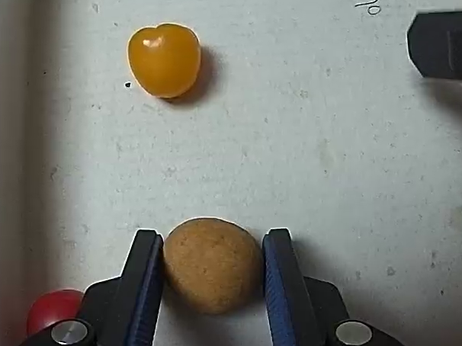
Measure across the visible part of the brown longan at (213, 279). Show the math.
Actual size ≈ 2.5 cm
Edges: (213, 217), (213, 315)
Size in the image = 315 − 217 = 98 px
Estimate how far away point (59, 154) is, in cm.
14.0
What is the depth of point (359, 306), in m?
0.12
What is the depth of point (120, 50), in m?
0.15
